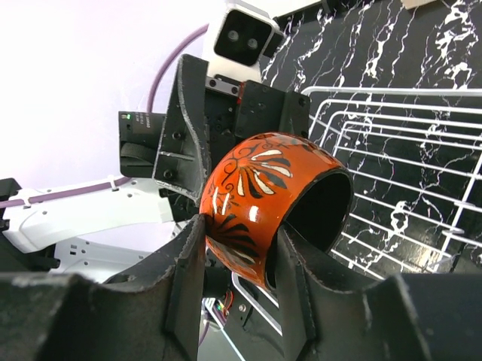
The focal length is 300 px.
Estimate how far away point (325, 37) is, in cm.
57.7
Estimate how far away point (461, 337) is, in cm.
3.0
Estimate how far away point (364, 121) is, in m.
0.46
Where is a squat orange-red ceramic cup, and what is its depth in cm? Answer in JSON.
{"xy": [275, 178], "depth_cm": 12.4}
